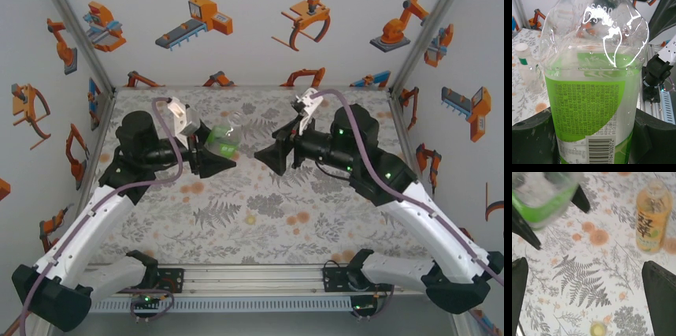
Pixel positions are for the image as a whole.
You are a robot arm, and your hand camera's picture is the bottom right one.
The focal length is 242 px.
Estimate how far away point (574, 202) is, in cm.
23.2
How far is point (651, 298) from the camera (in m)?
0.13
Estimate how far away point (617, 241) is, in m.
0.58
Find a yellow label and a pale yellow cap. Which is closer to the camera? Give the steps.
Yellow label: at (652, 218), depth ≈ 42.0 cm
Pale yellow cap: at (597, 330), depth ≈ 49.1 cm
Compare the depths: 42.0 < 49.1
Closer to the camera: yellow label
